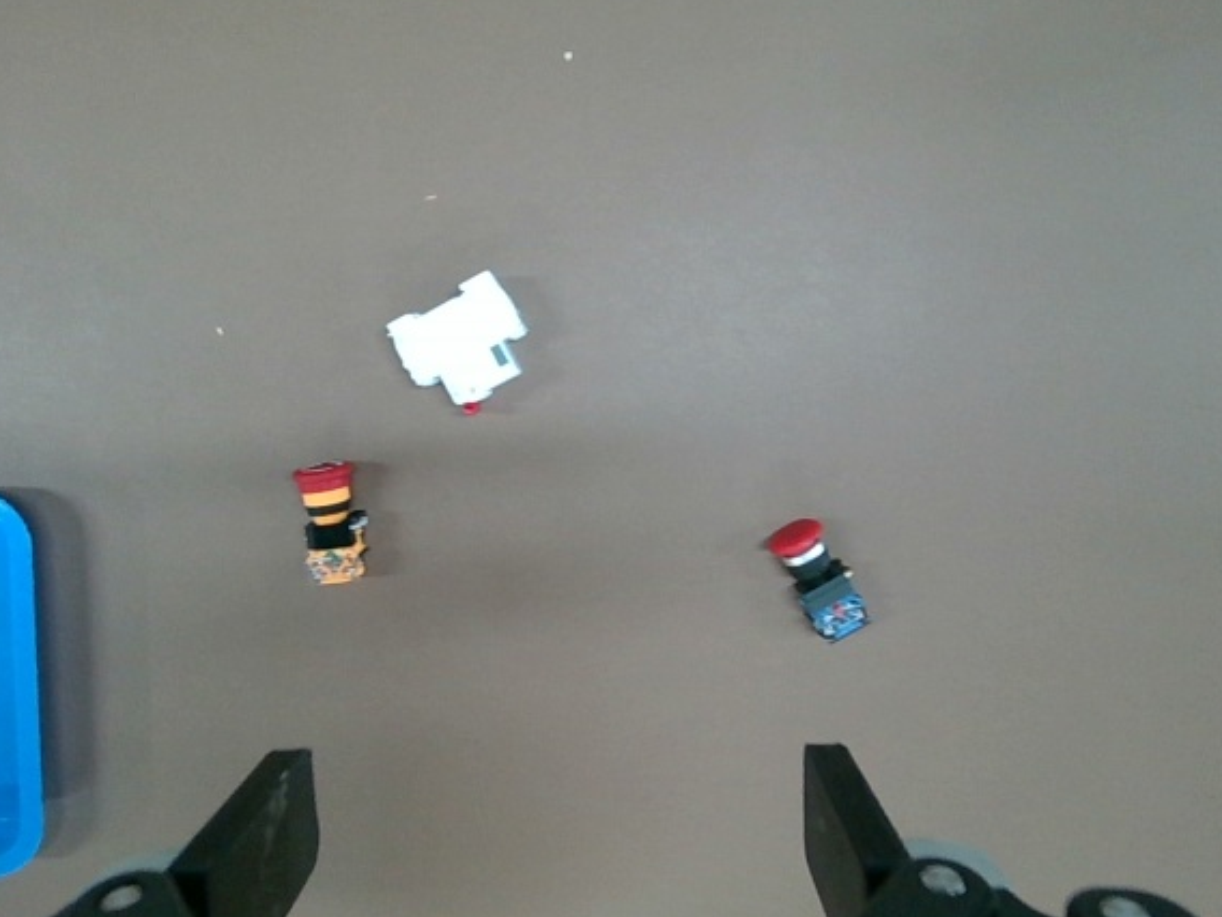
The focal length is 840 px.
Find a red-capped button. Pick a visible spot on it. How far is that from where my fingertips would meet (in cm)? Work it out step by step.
Where the fingertips would meet: at (558, 760), depth ≈ 16.4 cm
Red-capped button: at (797, 534), depth ≈ 55.6 cm
Forward = object depth − fingertip depth = 55.6 − 16.4 = 39.2 cm
Right of the fingertips ≈ 13.3 cm
Down from the fingertips ≈ -0.8 cm
Straight-line distance = √(forward² + right² + down²) = √(39.2² + 13.3² + (-0.8)²) = 41.4 cm
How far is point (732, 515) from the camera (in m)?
0.57
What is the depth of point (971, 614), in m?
0.58
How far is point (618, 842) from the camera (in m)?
0.59
